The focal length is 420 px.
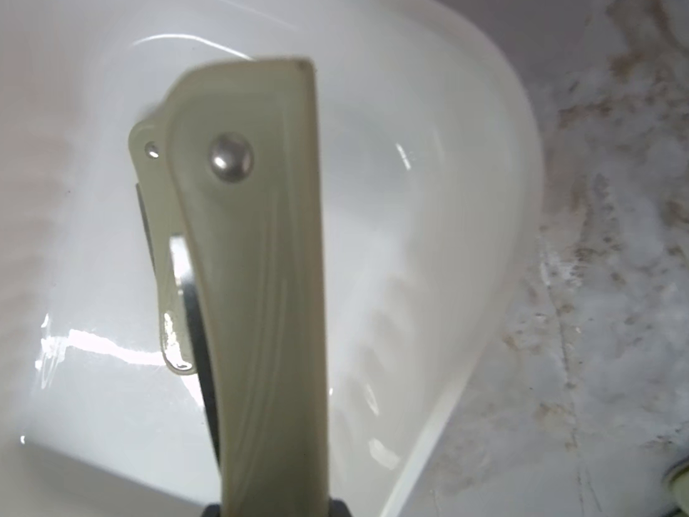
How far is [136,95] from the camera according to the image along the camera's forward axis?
15.7cm

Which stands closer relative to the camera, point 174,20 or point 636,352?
point 174,20

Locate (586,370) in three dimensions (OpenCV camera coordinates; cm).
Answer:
(10.9, 5.0, 21.4)

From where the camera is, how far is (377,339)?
0.580 ft

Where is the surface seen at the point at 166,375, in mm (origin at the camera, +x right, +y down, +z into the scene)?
(-81, 50, 179)

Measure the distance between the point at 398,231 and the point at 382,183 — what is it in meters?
0.019

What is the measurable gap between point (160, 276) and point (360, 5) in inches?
4.48

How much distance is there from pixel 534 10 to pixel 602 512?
0.224m

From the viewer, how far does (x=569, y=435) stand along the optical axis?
0.725 ft

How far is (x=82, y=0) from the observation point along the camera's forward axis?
0.418ft

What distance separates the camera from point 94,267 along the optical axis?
16.5 cm

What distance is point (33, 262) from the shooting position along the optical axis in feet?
0.499

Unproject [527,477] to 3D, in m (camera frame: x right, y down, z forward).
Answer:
(0.089, 0.103, 0.223)

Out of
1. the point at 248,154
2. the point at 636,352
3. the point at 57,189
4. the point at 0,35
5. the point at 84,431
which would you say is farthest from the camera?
the point at 636,352

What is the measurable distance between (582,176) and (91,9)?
19.6 centimetres

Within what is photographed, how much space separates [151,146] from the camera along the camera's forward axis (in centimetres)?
15.5

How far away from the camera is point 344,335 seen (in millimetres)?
185

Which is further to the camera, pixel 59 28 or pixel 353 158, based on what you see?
pixel 353 158

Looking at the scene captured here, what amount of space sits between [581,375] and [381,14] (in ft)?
0.584

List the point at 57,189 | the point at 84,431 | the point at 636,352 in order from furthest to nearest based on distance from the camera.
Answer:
1. the point at 636,352
2. the point at 84,431
3. the point at 57,189

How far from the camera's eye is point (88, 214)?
0.161 metres

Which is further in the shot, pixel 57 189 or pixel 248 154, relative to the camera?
pixel 57 189

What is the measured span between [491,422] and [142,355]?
16.8 cm
